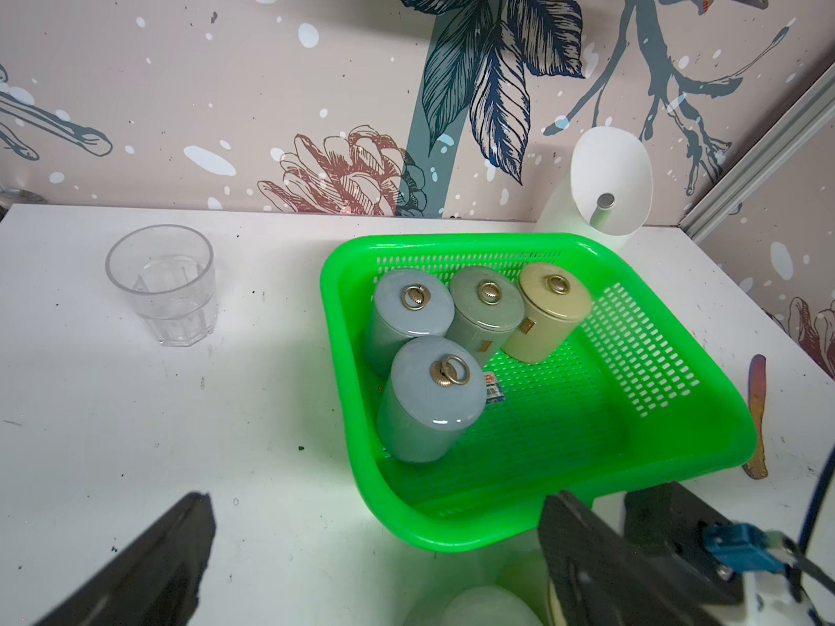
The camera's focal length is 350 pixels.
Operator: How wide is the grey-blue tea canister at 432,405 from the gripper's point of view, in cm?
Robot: 7.1 cm
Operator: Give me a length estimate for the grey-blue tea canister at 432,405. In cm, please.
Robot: 10.0 cm
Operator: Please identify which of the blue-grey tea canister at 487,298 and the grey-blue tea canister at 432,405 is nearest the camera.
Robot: The grey-blue tea canister
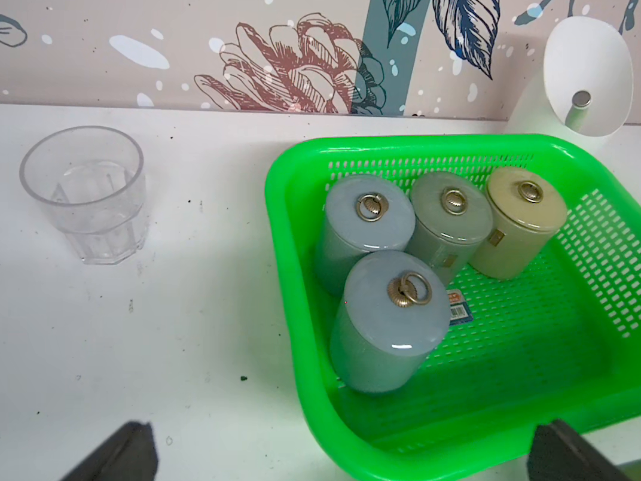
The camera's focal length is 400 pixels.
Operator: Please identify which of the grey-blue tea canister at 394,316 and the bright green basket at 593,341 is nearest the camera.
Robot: The grey-blue tea canister
